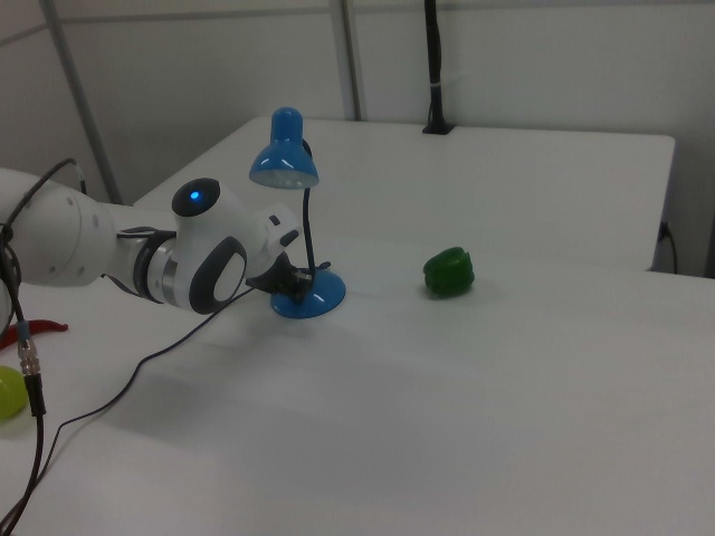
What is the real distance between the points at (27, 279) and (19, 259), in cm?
4.2
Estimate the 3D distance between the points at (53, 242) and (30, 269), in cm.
3.4
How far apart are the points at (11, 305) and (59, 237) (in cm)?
10.6
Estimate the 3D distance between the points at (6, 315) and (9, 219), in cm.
10.1
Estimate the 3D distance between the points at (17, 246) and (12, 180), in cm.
6.4
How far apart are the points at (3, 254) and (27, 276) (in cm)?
7.9
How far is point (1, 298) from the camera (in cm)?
56.5
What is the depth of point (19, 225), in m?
0.63
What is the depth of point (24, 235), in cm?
63.8
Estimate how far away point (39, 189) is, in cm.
66.3
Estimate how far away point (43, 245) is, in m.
0.66
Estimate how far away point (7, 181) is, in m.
0.64
